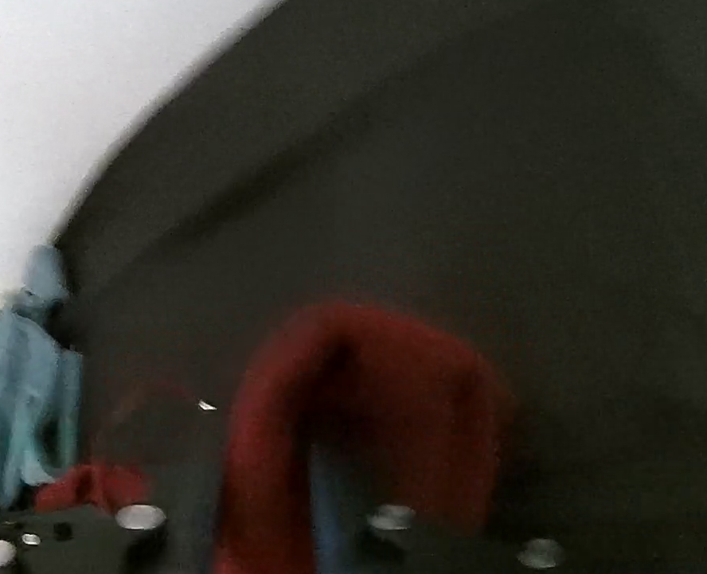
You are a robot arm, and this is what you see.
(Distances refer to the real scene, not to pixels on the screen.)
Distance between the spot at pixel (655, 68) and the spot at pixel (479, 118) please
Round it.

around 0.07 meters

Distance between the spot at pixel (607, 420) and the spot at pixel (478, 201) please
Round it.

around 0.08 meters

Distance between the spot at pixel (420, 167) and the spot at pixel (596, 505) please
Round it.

around 0.13 meters

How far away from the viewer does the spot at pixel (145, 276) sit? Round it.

around 0.32 meters

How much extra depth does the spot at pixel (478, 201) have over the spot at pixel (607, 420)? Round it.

around 0.05 meters

